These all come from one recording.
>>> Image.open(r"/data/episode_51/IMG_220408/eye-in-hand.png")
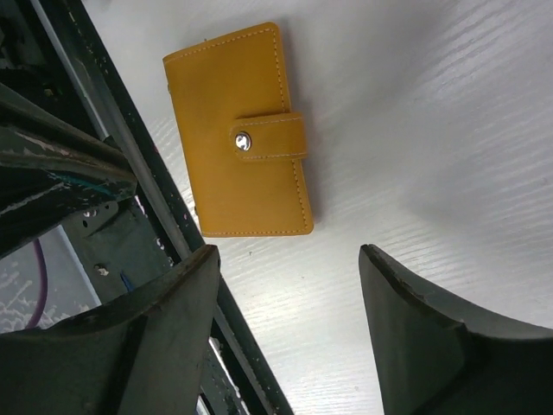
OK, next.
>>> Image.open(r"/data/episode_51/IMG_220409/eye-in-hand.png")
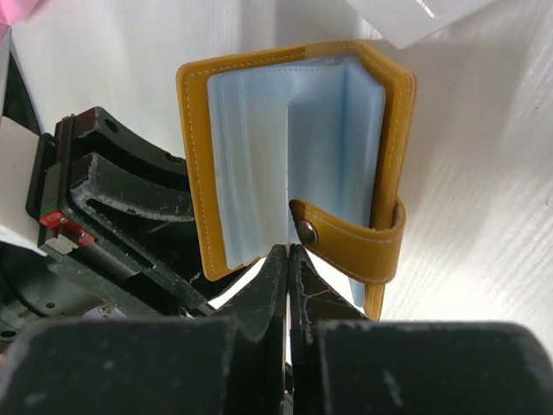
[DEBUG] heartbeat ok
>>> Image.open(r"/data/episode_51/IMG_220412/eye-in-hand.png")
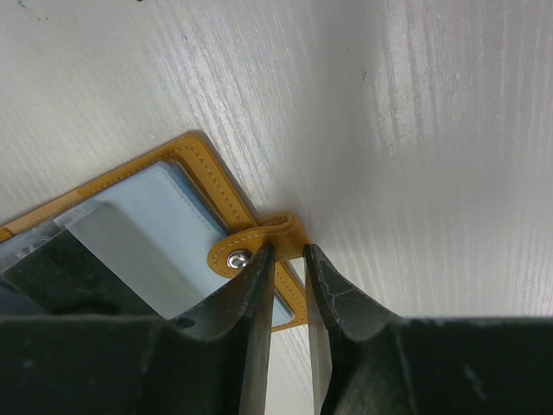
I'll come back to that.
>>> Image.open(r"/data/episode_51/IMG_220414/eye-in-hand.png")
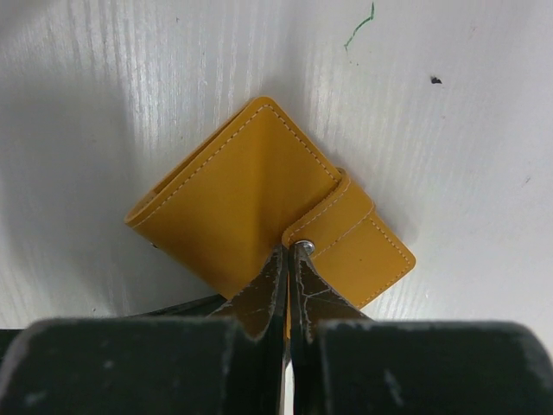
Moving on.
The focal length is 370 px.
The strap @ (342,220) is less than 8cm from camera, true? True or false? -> False
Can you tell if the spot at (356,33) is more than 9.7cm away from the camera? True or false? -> True
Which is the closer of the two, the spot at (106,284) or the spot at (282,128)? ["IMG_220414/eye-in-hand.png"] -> spot at (282,128)
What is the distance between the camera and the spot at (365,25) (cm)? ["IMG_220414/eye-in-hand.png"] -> 13.1
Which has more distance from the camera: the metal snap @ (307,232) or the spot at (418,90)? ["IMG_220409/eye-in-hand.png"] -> spot at (418,90)
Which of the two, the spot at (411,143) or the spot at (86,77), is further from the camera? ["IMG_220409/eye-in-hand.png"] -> spot at (86,77)
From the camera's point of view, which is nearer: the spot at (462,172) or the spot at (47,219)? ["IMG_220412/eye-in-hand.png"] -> spot at (462,172)
